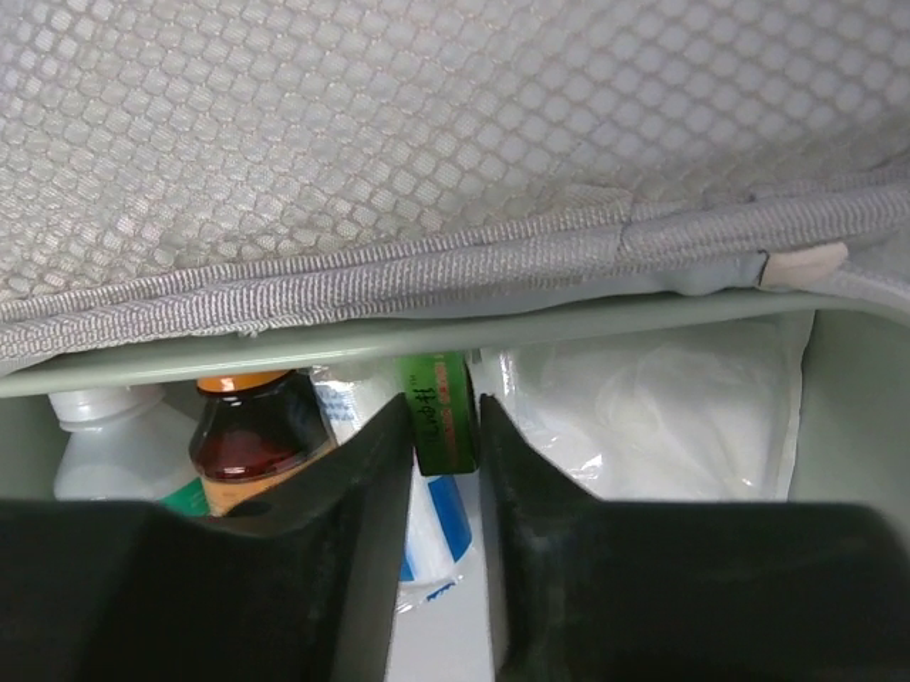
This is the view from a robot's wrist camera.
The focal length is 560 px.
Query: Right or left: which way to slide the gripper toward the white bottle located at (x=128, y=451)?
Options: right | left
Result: left
